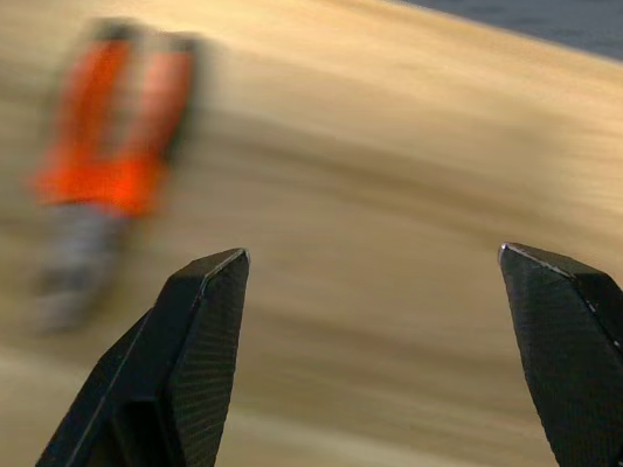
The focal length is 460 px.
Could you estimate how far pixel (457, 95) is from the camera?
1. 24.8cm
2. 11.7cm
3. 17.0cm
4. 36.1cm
1. 24.8cm
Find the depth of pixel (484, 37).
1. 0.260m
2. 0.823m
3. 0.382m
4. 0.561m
1. 0.260m
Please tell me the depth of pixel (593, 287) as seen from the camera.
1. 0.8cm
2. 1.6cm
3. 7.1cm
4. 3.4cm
3. 7.1cm
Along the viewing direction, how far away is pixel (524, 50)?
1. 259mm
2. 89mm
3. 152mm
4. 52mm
1. 259mm
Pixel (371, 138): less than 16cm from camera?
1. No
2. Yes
1. No
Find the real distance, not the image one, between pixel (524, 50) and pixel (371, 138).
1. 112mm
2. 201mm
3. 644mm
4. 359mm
1. 112mm
